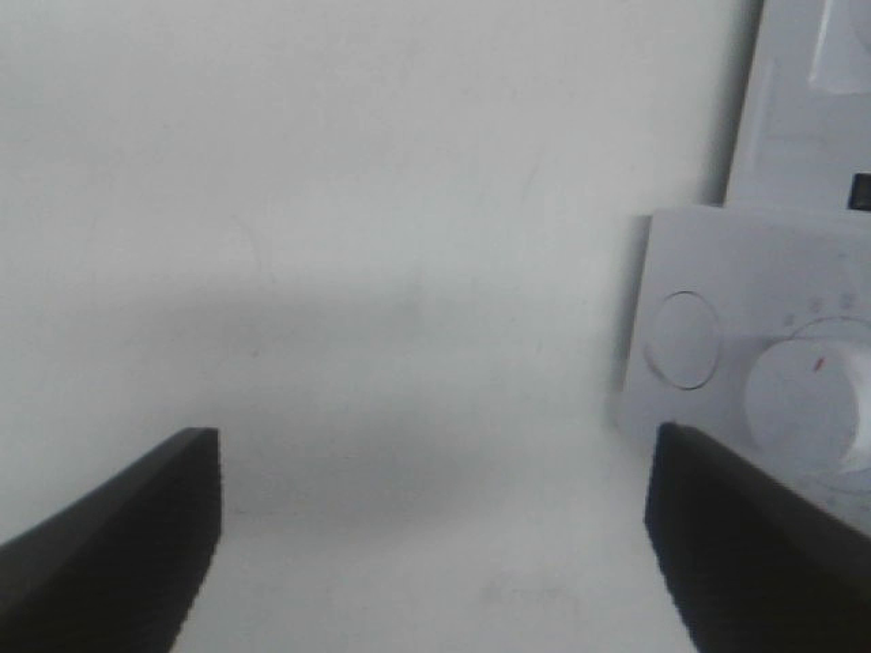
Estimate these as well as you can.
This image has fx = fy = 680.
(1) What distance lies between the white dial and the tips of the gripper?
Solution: About 12.1 centimetres from the white dial.
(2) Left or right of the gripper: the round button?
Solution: I'd say right.
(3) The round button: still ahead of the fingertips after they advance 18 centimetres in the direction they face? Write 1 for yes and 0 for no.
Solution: 0
